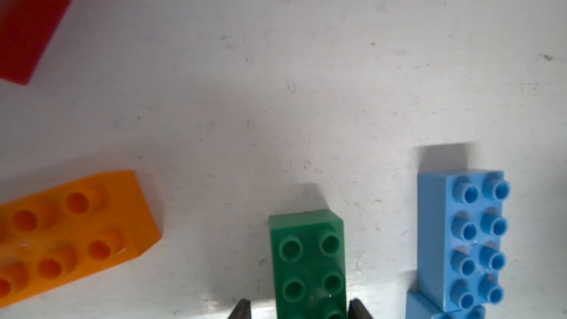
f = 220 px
Suppose the loose orange brick at (65, 232) was accidentally set down in the dark green lego brick at (308, 291)'s spot. To return it, should it go right or left in this view? -> Left.
Reading this photo left to right like a line of text, which comes first, the dark green lego brick at (308, 291) or the loose orange brick at (65, 232)? -> The loose orange brick.
If you crop this photo a little at a time from the top edge, which of the loose orange brick at (65, 232) or the dark green lego brick at (308, 291) gets cut off first? -> The loose orange brick.
